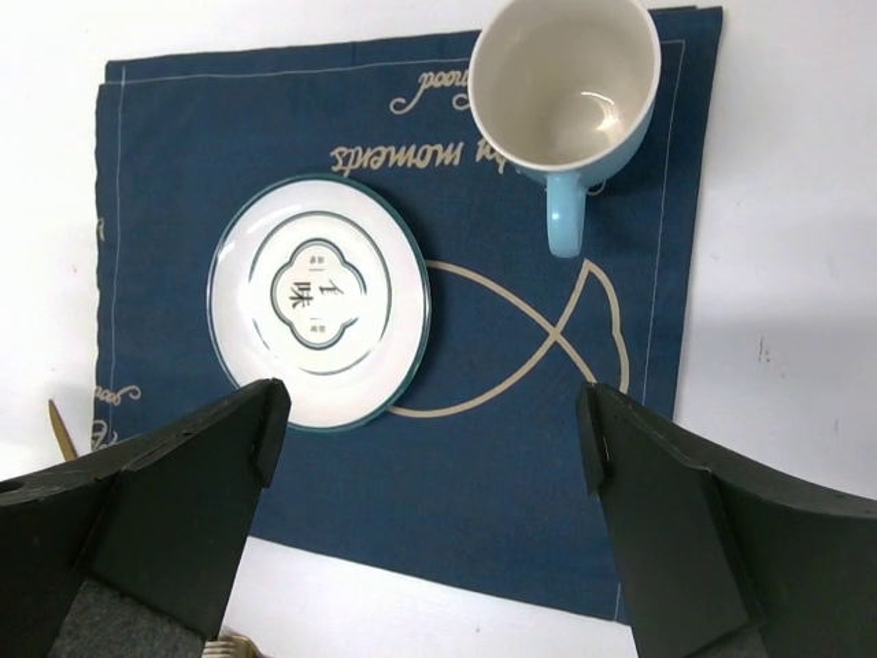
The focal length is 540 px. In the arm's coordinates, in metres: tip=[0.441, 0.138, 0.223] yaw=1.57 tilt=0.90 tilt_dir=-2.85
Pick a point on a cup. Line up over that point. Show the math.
Cup: pixel (565, 71)
Spot straight below the gripper: (553, 350)
Error right in the picture ≈ 0.013 m
Error up in the picture ≈ 0.156 m
Picture right, in the arm's axes = (cos(yaw), sin(yaw)) = (cos(1.57), sin(1.57)) = (0.001, 1.000)
Picture up, in the arm's axes = (-sin(yaw), cos(yaw)) = (-1.000, 0.001)
Move = error right × picture right + error up × picture up = 0.013 × (0.001, 1.000) + 0.156 × (-1.000, 0.001) = (-0.156, 0.013) m
Target = tip + move = (0.441, 0.138) + (-0.156, 0.013) = (0.285, 0.151) m
Length of the move = √((-0.156)² + 0.013²) = 0.157 m
Already lined up (within 0.02 m)? 0.157 ≥ 0.02, so no
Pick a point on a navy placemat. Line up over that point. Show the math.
Navy placemat: pixel (458, 490)
Spot straight below the gripper: (553, 350)
Error right in the picture ≈ -0.063 m
Error up in the picture ≈ -0.095 m
Picture right, in the arm's axes = (cos(yaw), sin(yaw)) = (cos(1.57), sin(1.57)) = (0.001, 1.000)
Picture up, in the arm's axes = (-sin(yaw), cos(yaw)) = (-1.000, 0.001)
Move = error right × picture right + error up × picture up = -0.063 × (0.001, 1.000) + (-0.095) × (-1.000, 0.001) = (0.095, -0.063) m
Target = tip + move = (0.441, 0.138) + (0.095, -0.063) = (0.536, 0.075) m
Length of the move = √(0.095² + (-0.063)²) = 0.114 m
Already lined up (within 0.02 m)? 0.114 ≥ 0.02, so no
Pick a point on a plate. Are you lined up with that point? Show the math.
Plate: pixel (318, 287)
Spot straight below the gripper: (553, 350)
Error right in the picture ≈ -0.166 m
Error up in the picture ≈ 0.042 m
Picture right, in the arm's axes = (cos(yaw), sin(yaw)) = (cos(1.57), sin(1.57)) = (0.001, 1.000)
Picture up, in the arm's axes = (-sin(yaw), cos(yaw)) = (-1.000, 0.001)
Move = error right × picture right + error up × picture up = -0.166 × (0.001, 1.000) + 0.042 × (-1.000, 0.001) = (-0.042, -0.166) m
Target = tip + move = (0.441, 0.138) + (-0.042, -0.166) = (0.399, -0.028) m
Length of the move = √((-0.042)² + (-0.166)²) = 0.171 m
Lined up (within 0.02 m)? 0.171 ≥ 0.02, so no
